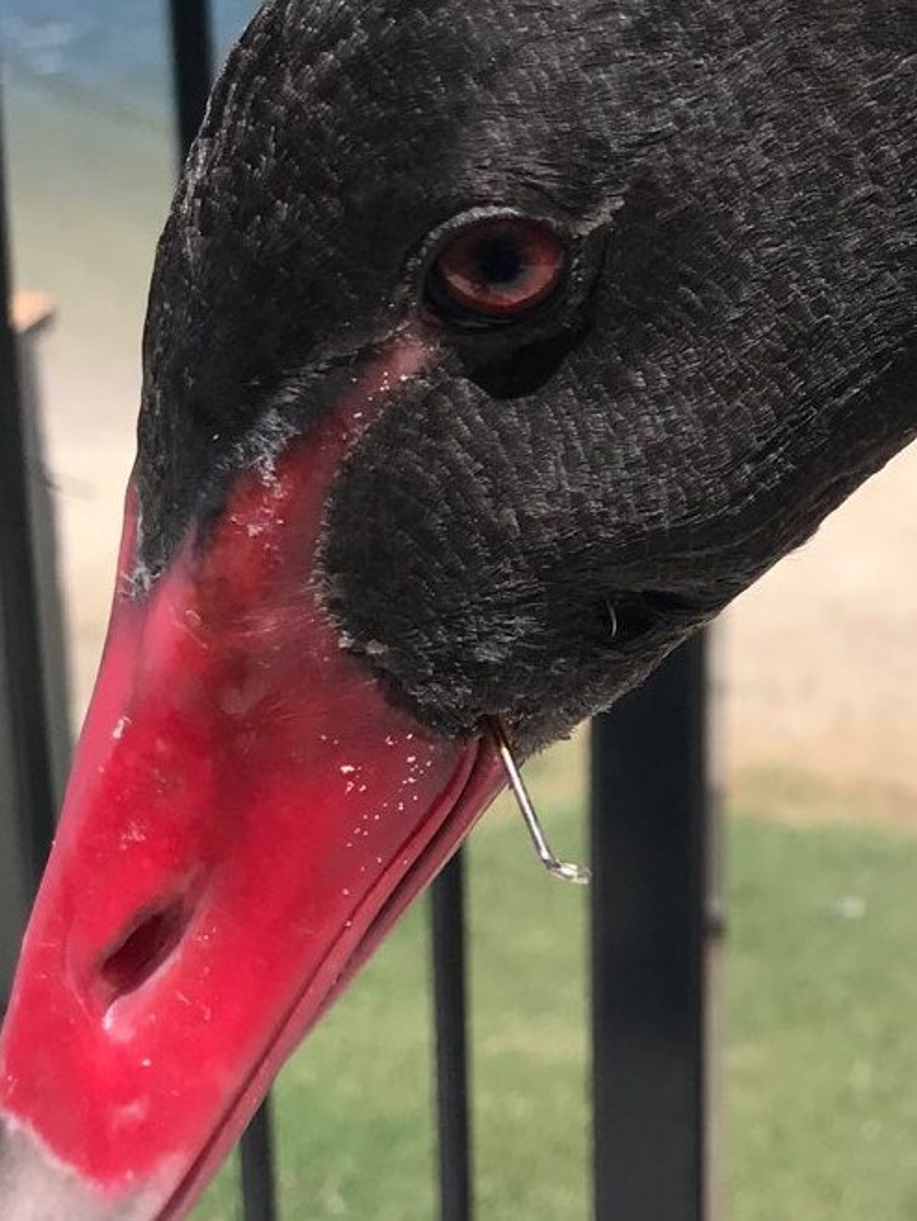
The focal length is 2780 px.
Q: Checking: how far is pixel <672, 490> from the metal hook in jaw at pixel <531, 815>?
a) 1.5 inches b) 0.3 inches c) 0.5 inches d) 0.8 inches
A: a)
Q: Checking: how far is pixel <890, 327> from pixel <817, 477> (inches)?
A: 0.6 inches
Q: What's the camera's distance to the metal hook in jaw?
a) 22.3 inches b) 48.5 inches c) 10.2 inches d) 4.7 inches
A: c)
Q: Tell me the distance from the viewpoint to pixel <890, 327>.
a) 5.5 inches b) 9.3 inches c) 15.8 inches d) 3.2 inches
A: b)
